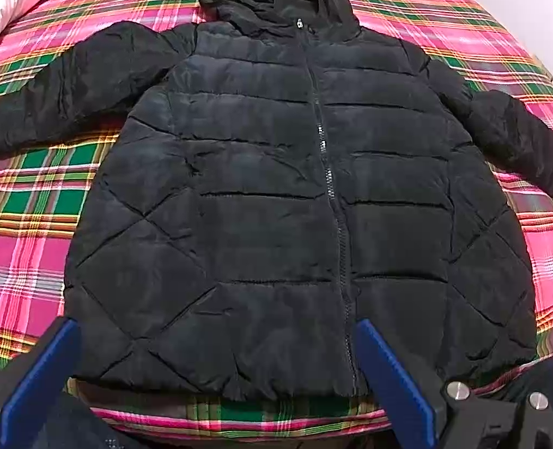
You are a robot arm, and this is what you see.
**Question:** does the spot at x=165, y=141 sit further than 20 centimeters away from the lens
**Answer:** yep

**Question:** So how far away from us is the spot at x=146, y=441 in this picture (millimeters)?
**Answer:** roughly 277 millimeters

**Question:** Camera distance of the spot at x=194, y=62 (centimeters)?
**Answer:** roughly 40.6 centimeters

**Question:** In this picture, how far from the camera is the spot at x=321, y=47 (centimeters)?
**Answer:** roughly 46.8 centimeters

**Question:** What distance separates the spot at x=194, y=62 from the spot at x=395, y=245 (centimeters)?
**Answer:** roughly 34.0 centimeters

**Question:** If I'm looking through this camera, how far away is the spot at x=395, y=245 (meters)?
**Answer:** roughly 0.318 meters

